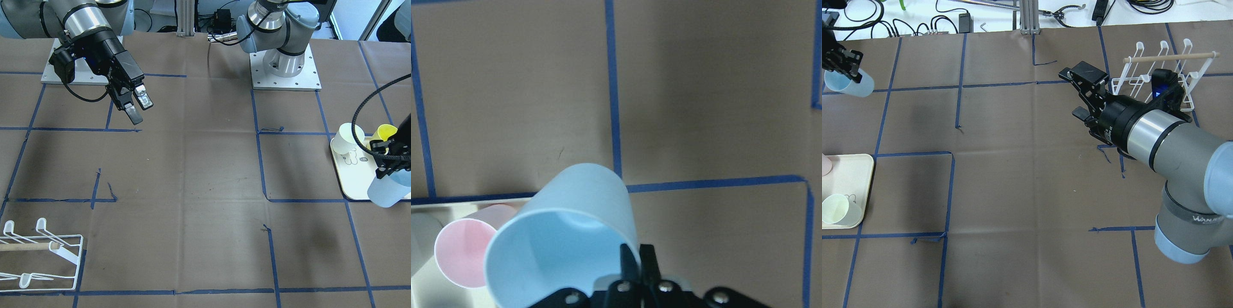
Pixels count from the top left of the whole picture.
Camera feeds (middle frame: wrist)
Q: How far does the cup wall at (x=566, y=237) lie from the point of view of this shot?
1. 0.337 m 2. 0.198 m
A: 2
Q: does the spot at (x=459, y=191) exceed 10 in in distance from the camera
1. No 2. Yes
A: 2
